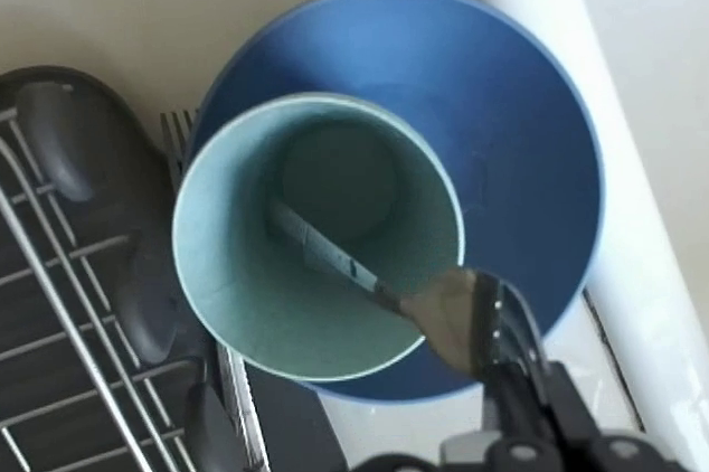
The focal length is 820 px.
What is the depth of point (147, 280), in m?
0.290
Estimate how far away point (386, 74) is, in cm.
36.5
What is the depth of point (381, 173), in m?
0.379
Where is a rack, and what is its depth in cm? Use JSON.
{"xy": [45, 281], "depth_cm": 28.3}
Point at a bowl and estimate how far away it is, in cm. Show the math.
Position in the image: (537, 139)
Opposite edges: (252, 36), (601, 212)
Size in pixels = √((601 − 252)² + (212 − 36)²) = 391 px
Actual size ≈ 15.4 cm
Distance from the camera = focal length × actual size / size in pixels = 820 × 15.4 / 391 = 32.3 cm
